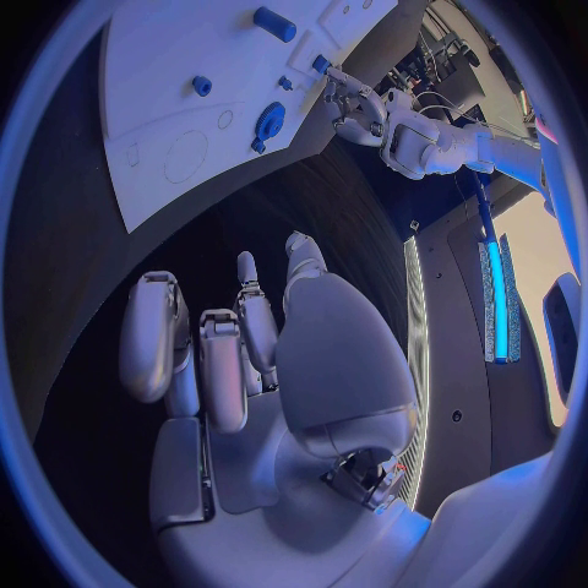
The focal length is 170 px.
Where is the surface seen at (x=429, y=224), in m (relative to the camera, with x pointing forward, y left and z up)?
(2.065, -2.314, 0.919)

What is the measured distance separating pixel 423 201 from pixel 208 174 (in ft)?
9.910

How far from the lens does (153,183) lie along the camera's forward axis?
13.4 centimetres

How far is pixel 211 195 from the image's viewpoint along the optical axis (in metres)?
0.283

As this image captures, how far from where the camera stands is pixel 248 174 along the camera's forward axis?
348 millimetres

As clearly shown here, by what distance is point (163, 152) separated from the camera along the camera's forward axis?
0.118 meters

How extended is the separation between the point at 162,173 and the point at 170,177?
0.65 inches

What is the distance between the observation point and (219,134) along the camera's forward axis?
6.64 inches

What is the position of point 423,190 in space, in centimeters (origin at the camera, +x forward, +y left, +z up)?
(188.1, -208.3, 129.2)

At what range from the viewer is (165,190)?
0.161 m

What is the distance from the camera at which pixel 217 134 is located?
165mm

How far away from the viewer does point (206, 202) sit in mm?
286

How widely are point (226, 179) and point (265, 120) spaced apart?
0.415ft

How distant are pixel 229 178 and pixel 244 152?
0.062 meters

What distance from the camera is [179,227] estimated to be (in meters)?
0.254

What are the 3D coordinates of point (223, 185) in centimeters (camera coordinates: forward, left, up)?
(29.6, 13.5, 17.8)
